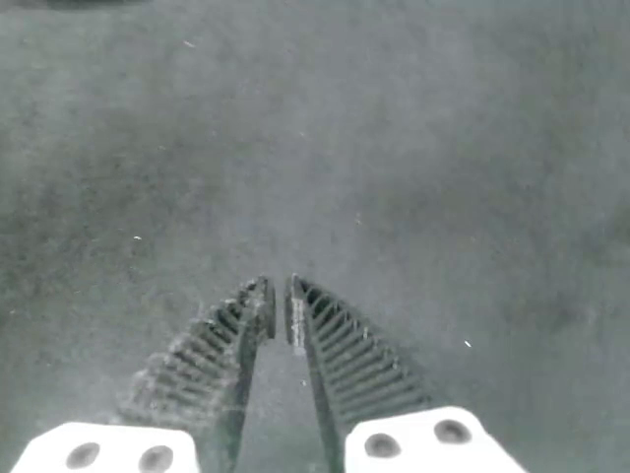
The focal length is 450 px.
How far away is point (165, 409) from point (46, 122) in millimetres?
144

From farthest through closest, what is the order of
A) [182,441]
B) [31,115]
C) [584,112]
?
[584,112], [31,115], [182,441]

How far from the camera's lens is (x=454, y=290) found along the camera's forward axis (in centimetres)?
20.2

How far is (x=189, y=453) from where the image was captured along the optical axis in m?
0.072

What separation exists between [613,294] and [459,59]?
13.0 centimetres

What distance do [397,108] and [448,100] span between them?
0.023 meters

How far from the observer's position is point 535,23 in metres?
0.192

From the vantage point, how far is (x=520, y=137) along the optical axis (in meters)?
0.197

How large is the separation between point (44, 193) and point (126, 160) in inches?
1.38

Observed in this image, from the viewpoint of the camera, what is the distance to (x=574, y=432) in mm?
215

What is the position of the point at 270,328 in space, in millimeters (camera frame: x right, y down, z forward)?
(-11, 28, 125)

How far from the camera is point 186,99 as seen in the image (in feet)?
0.596

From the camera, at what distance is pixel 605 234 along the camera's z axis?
0.674 feet

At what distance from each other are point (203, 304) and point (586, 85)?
0.192 meters

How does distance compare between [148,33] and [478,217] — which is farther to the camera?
[478,217]

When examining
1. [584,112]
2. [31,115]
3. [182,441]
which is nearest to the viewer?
[182,441]

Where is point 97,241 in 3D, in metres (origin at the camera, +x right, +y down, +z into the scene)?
(-0.087, 0.005, 0.185)

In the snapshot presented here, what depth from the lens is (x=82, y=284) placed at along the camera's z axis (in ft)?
0.610

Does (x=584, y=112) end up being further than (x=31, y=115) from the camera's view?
Yes

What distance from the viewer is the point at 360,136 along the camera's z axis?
0.190 meters

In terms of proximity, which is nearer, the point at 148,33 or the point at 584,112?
the point at 148,33

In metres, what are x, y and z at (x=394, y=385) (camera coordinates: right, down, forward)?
(0.017, 0.031, 0.088)

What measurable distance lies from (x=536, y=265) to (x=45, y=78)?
0.222m
